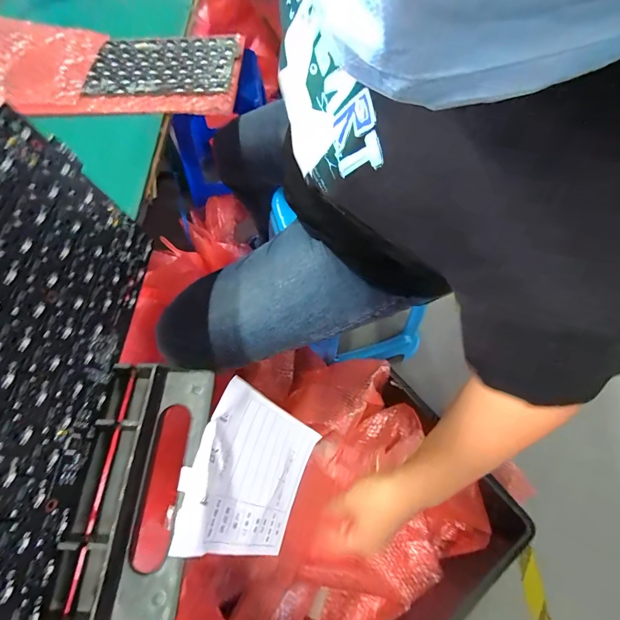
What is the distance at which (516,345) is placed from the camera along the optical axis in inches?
10.20

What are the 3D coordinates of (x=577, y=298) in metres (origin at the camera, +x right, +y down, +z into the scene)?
(0.162, -0.007, 0.200)

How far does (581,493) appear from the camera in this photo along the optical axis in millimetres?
1208

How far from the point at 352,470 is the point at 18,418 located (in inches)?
25.76

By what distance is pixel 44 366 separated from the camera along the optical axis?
0.582 ft

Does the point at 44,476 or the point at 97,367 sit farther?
the point at 97,367

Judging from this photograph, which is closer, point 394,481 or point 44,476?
point 44,476

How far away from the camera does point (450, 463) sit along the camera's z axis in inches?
14.36

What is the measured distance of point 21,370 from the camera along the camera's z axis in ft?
0.546

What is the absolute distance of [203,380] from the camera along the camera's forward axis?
0.735 ft

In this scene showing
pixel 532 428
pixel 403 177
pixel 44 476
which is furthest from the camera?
pixel 532 428

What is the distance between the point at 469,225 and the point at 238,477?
0.787ft

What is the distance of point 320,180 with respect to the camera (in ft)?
0.986

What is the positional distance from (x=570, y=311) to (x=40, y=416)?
31.1 centimetres

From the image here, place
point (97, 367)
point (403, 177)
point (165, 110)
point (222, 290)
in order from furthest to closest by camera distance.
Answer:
point (222, 290), point (165, 110), point (403, 177), point (97, 367)

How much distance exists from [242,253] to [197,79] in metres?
0.605

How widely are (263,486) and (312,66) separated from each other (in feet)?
1.109

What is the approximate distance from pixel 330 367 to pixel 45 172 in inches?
26.22

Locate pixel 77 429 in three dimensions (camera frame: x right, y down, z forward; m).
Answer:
(-0.136, 0.070, 0.193)

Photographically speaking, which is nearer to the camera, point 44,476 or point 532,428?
point 44,476

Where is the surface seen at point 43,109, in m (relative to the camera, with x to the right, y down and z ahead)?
(-0.300, -0.225, 0.372)

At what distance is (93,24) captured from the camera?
0.526 m

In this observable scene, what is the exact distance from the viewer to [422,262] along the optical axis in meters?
0.268
